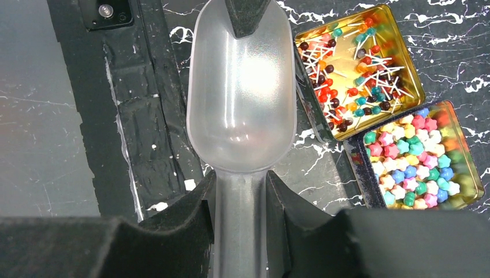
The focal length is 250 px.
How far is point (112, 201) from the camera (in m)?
0.363
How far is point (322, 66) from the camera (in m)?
0.405
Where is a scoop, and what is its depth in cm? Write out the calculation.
Position in the image: (242, 82)
Opposite edges: (190, 138), (292, 140)
Apparent span = sqrt((292 - 190)^2 + (140 - 138)^2) = 102 px
Physical span ≈ 4.8 cm
Distance = focal length * physical span / apparent span = 250 * 4.8 / 102 = 11.8 cm
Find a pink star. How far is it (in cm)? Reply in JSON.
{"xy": [411, 183], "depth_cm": 41.3}
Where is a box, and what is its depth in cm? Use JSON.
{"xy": [467, 178], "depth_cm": 41.3}
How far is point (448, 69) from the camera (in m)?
0.457
